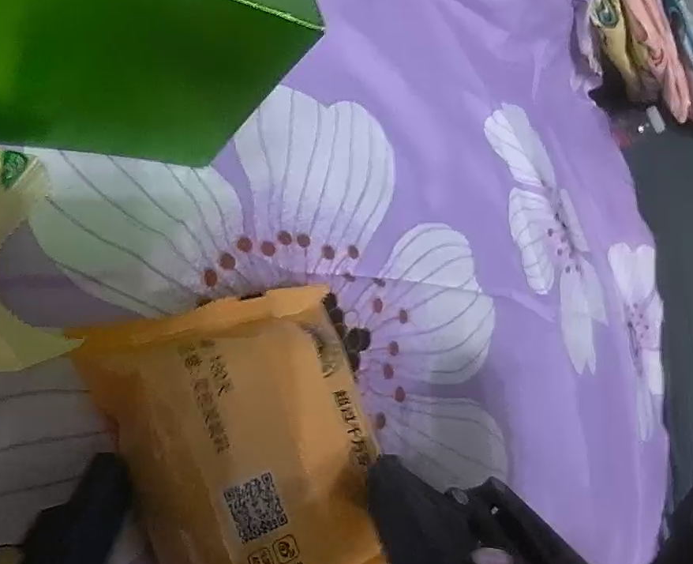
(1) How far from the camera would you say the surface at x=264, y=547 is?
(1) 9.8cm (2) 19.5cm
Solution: 1
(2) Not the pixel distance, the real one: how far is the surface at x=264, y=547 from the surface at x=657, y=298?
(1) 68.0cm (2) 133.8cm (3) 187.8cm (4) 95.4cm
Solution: 1
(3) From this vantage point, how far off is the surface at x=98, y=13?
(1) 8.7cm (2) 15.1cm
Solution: 1
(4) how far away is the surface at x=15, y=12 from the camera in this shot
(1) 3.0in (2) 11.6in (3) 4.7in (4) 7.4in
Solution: 1
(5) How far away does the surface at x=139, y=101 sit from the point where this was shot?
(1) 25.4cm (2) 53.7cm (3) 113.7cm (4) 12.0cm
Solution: 4
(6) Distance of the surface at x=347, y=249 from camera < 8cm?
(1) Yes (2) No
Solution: 2
